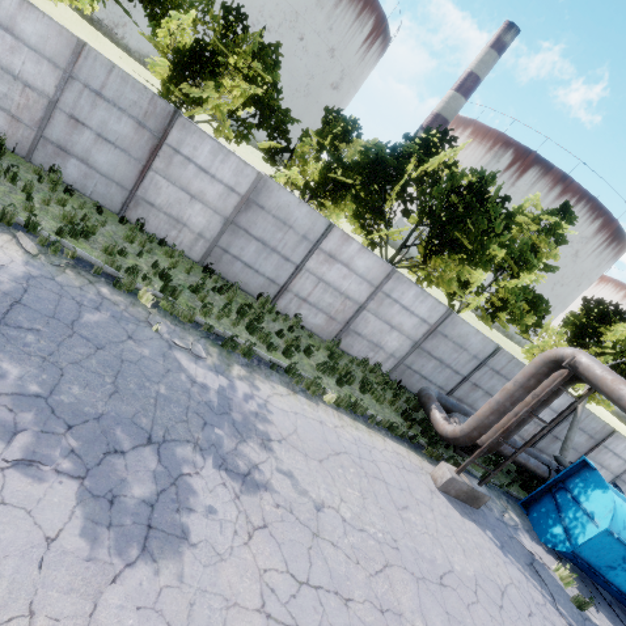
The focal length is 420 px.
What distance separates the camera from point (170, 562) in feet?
17.6

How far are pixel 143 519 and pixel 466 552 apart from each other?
27.5ft

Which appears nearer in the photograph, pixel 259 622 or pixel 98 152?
pixel 259 622

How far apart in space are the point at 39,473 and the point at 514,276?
73.3ft

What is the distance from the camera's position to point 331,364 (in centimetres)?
1465

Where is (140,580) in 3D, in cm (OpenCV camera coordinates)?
(-208, 321, 494)

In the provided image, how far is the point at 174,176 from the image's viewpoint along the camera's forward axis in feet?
40.8

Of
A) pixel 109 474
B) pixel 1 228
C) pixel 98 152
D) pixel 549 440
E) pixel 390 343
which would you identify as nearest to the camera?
pixel 109 474

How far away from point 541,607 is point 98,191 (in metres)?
16.5

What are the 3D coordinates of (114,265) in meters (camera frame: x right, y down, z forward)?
(-4.82, -1.16, 9.82)

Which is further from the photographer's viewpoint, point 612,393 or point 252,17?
point 252,17

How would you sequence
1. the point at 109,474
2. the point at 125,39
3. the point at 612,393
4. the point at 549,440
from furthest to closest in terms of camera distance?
1. the point at 125,39
2. the point at 549,440
3. the point at 612,393
4. the point at 109,474

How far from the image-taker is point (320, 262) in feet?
48.0

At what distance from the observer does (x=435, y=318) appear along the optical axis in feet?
54.0

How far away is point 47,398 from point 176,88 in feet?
43.9

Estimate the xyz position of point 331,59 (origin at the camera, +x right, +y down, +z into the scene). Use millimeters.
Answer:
(3045, -43382, 71507)

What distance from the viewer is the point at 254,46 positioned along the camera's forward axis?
16.2 metres

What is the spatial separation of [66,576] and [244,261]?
1080 centimetres

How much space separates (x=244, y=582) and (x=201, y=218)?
33.9 ft

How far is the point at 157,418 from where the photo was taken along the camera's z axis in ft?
23.6

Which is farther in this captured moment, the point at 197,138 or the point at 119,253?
the point at 197,138

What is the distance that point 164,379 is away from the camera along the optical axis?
813cm

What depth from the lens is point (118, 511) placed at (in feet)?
17.8
